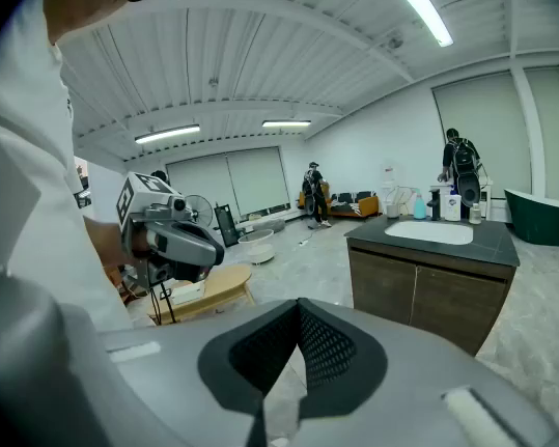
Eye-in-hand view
Query: Is the spot at pixel (x=333, y=298) set back farther from the camera than the spot at pixel (x=366, y=309)? Answer yes or no.
Result: Yes.
Query: Is the spot at pixel (x=215, y=163) set back farther from the camera than the spot at pixel (x=285, y=215)? Answer yes or no.
Result: No.
Query: Is the spot at pixel (x=328, y=154) set back farther from the camera than the spot at pixel (x=297, y=219)? Answer yes or no.
Result: No.
Query: Camera-to-spot at pixel (x=248, y=188) range, in m?
Result: 4.96 m or so.
